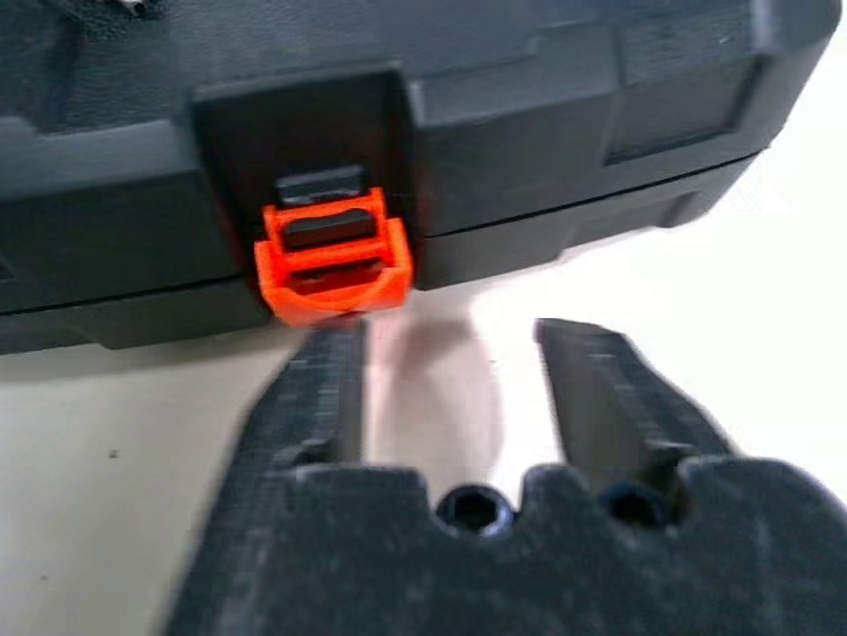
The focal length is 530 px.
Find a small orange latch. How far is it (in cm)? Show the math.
Pixel: (324, 270)
Endpoints: (258, 270), (407, 246)
Size in pixels = √((407 − 258)² + (270 − 246)²) = 151 px
Physical size ≈ 2.7 cm
Depth = focal length × physical size / size in pixels = 530 × 2.7 / 151 = 9.5 cm
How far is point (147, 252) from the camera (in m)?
0.091
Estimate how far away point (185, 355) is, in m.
0.121
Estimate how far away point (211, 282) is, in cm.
10.1
